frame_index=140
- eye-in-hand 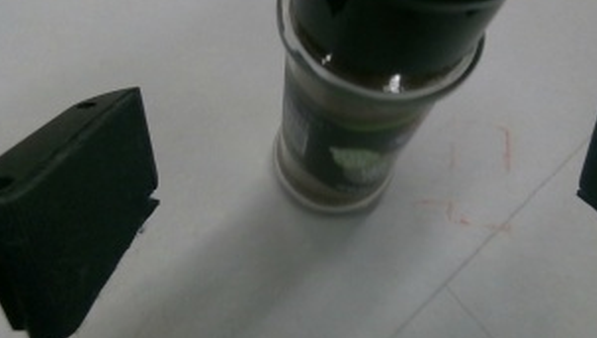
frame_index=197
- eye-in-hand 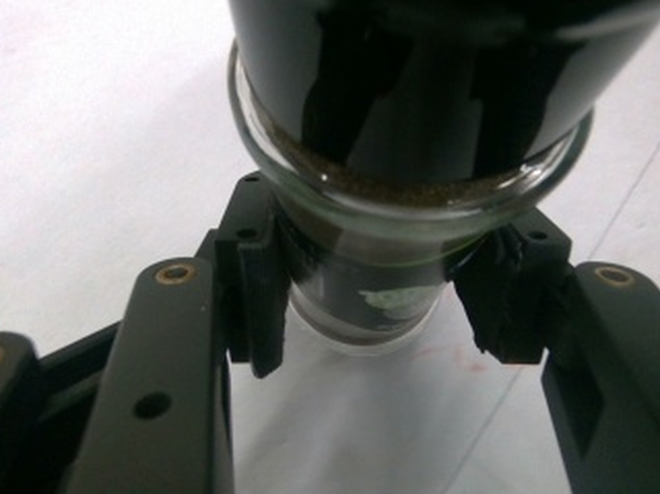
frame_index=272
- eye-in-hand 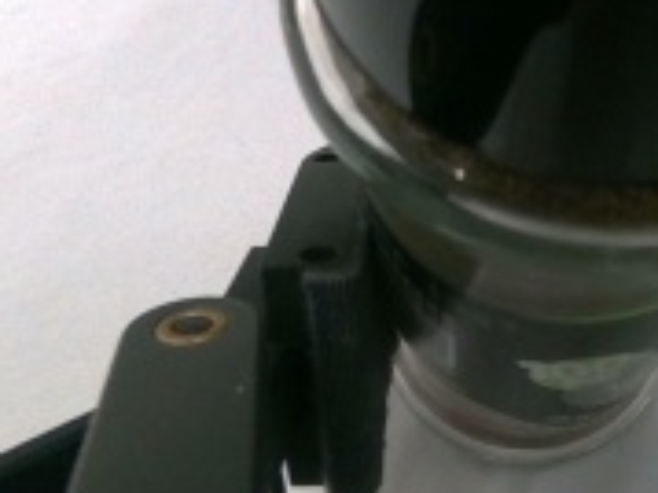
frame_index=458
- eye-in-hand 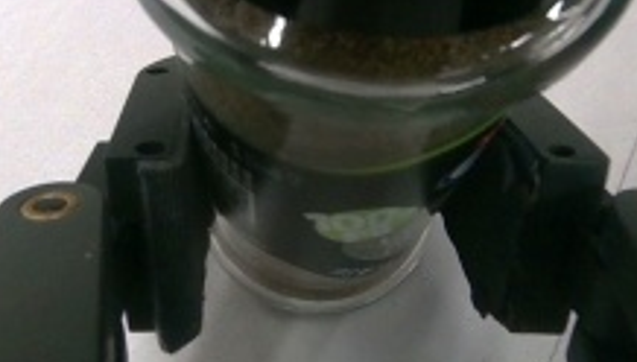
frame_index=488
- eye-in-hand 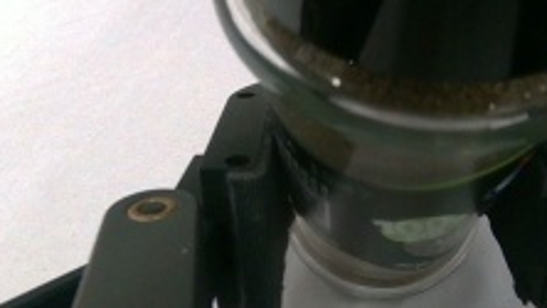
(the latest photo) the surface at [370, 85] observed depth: 3.9 cm.
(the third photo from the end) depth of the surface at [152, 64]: 15.2 cm.
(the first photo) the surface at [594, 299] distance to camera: 13.7 cm.
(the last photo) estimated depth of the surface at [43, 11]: 15.4 cm.
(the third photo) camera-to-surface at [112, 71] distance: 15.3 cm.
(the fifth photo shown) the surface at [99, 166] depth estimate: 13.3 cm.
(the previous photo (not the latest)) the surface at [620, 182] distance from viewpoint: 12.7 cm.
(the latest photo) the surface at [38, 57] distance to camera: 14.8 cm.
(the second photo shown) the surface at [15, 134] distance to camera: 15.5 cm.
